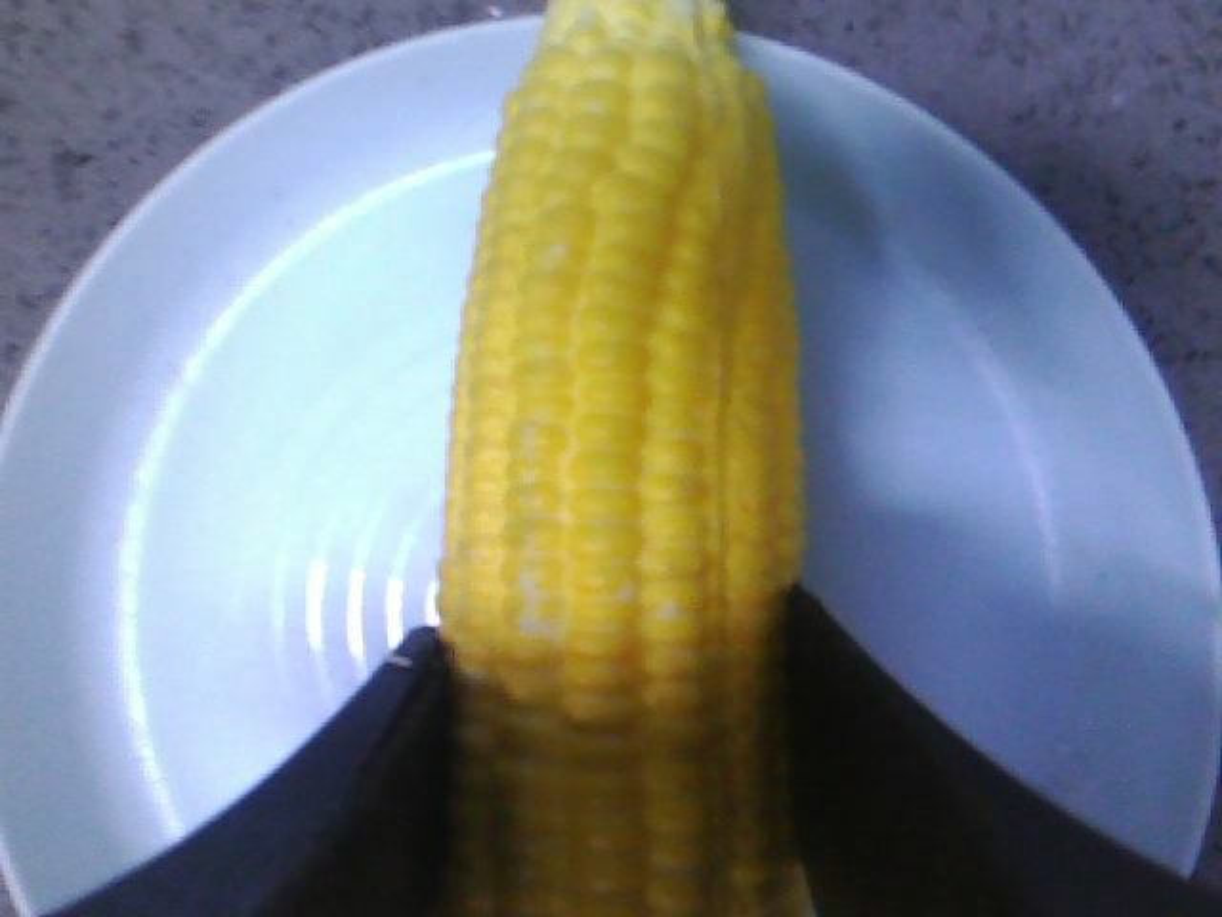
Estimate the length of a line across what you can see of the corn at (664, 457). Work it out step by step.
Physical size ≈ 4.3 cm
Opposite edges: (451, 461), (798, 455)
Size in pixels = √((798 − 451)² + (461 − 455)²) = 347 px
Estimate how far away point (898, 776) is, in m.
0.085
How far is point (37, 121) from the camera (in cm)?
18.0
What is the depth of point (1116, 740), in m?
0.141
